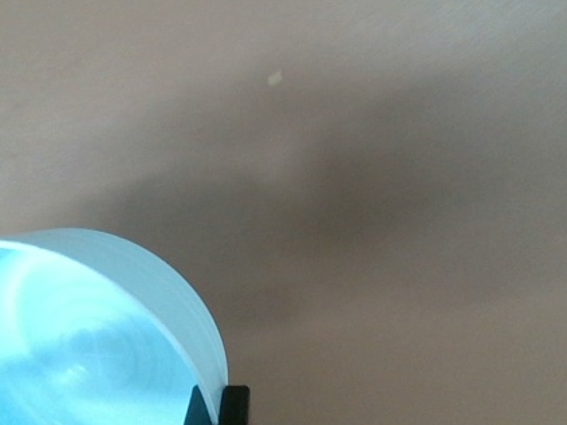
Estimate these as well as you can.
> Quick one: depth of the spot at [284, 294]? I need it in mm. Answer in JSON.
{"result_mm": 314}
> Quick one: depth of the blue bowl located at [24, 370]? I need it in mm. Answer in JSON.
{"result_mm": 196}
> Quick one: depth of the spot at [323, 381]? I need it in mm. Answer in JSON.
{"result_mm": 326}
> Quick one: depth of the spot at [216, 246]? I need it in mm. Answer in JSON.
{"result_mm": 313}
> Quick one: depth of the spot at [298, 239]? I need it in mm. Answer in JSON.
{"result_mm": 302}
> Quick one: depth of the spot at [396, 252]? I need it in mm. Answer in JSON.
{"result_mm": 292}
